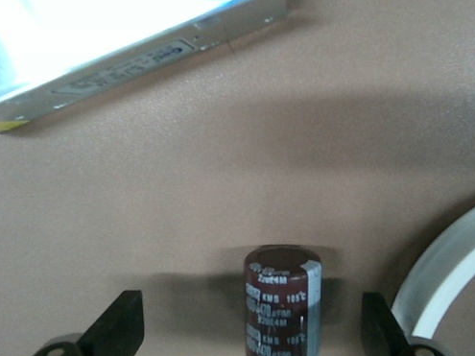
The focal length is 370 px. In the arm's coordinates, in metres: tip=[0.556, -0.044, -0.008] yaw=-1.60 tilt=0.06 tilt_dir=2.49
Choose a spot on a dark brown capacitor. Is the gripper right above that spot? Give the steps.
Dark brown capacitor: at (282, 322)
Going straight down, the gripper lands at: (252, 312)
Gap right in the image ≈ 0.014 m
Gap up in the image ≈ 0.013 m, after correcting for the viewing angle (in raw pixels, the point is below the landing spot)
Image right, in the arm's axes = (cos(yaw), sin(yaw)) = (cos(-1.60), sin(-1.60)) = (-0.029, -1.000)
Image up, in the arm's axes = (-sin(yaw), cos(yaw)) = (1.000, -0.029)
Move = gap right × image right + gap up × image up = 0.014 × (-0.029, -1.000) + 0.013 × (1.000, -0.029) = (0.013, -0.014) m
New position = tip + move = (0.556, -0.044) + (0.013, -0.014) = (0.569, -0.058) m
Length of the move = √(0.013² + (-0.014)²) = 0.019 m
Lined up (within 0.02 m)? 0.019 < 0.02, so yes
